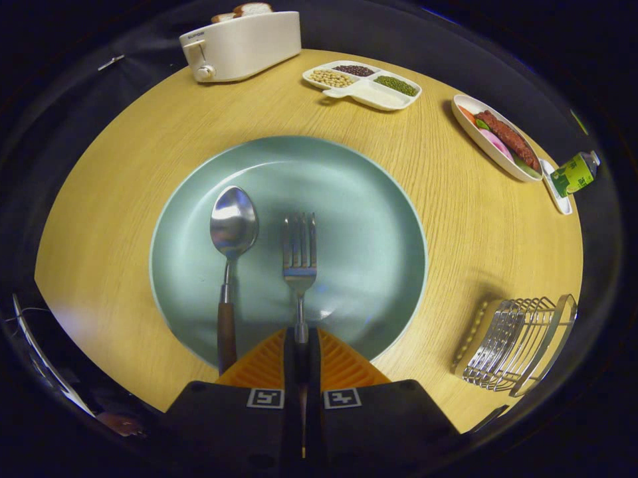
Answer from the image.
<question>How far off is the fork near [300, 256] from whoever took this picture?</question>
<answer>0.156 m.</answer>
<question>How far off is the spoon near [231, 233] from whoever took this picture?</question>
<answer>0.158 m.</answer>
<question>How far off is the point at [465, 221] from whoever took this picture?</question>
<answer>0.186 m.</answer>
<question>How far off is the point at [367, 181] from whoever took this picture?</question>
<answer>0.170 m.</answer>
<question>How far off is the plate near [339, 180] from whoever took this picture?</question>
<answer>0.177 m.</answer>
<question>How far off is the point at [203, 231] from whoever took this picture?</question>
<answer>0.160 m.</answer>
